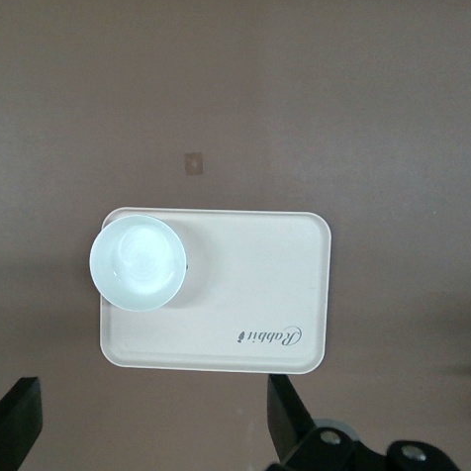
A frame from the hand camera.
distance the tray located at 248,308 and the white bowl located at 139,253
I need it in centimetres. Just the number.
16.6
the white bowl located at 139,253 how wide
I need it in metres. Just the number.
0.121
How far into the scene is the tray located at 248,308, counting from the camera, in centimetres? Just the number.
52.2
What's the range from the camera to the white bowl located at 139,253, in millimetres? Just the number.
506
